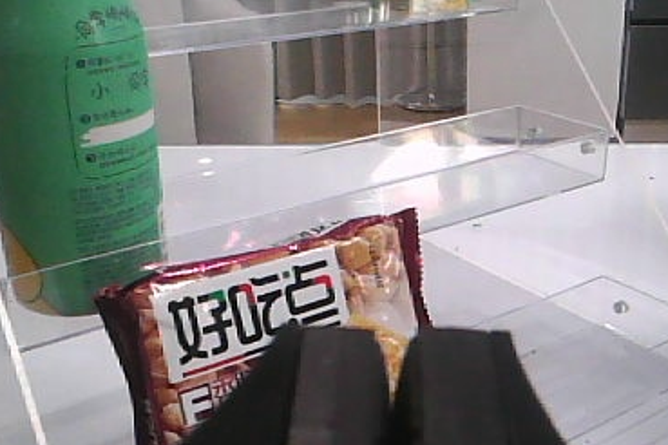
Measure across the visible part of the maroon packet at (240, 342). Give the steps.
Actual size: about 13.2 cm
Endpoints: (126, 374), (421, 293)
Apparent size = sqrt((421 - 126)^2 + (374 - 293)^2) = 306 px
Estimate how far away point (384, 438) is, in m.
0.092
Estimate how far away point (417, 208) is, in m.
0.443
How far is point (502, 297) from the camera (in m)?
0.606
